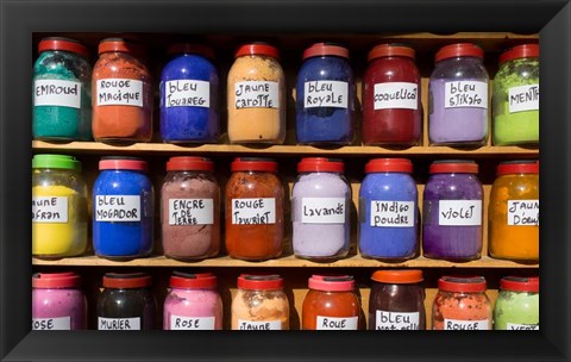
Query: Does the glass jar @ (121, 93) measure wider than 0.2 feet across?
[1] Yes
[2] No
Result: 1
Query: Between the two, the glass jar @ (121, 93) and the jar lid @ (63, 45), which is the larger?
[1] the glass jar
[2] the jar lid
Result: 1
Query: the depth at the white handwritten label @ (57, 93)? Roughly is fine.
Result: 4 feet.
